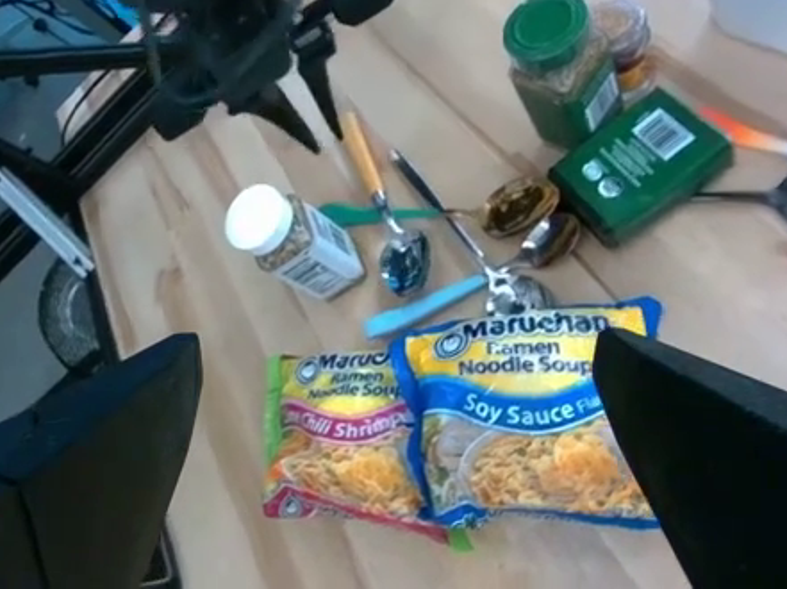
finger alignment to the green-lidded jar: right: 8.8 centimeters, then up: 5.2 centimeters
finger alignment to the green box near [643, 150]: right: 15.0 centimeters, then up: 0.0 centimeters
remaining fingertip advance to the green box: 23.4 centimeters
